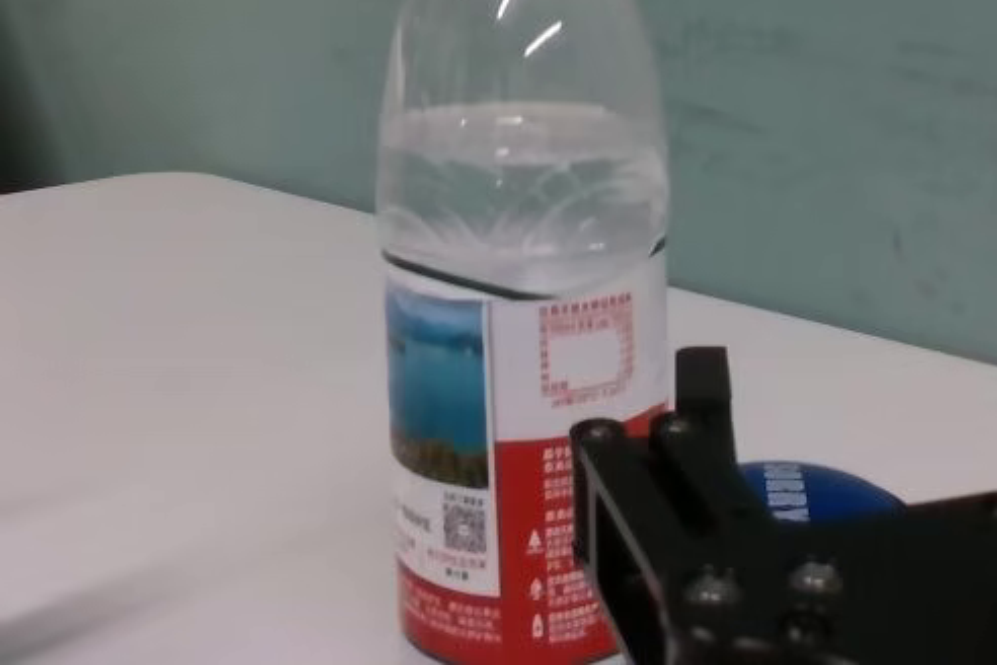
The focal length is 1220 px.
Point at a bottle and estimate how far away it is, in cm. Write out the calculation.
Location: (519, 132)
Edges: (377, 215), (665, 215)
Apparent size = 665 − 377 = 288 px
True size ≈ 6.2 cm
Distance = focal length × true size / apparent size = 1220 × 6.2 / 288 = 26.3 cm
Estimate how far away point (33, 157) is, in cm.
111.7
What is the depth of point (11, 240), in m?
0.753
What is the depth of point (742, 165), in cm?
62.1
